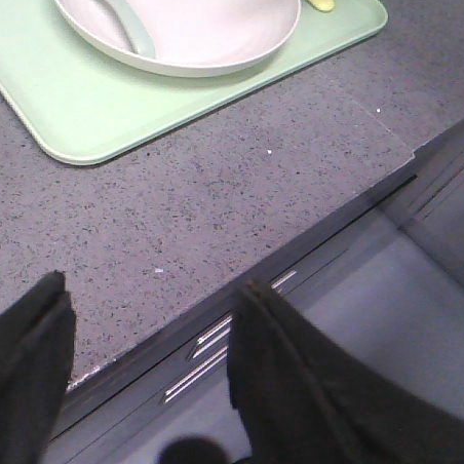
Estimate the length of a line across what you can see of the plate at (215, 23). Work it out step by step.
Physical span ~ 19.0 cm
Edge pixels: (70, 24), (296, 24)
Span in pixels = 296 - 70 = 226 px
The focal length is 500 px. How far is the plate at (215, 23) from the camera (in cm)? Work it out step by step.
Distance from the camera = focal length * physical span / span in pixels = 500 * 19.0 / 226 = 42.0 cm
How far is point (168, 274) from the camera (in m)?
0.32
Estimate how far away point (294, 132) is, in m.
0.40
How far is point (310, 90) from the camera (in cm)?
43.2
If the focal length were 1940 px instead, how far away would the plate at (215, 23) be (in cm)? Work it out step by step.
Distance from the camera = focal length * physical span / span in pixels = 1940 * 19.0 / 226 = 163.1 cm
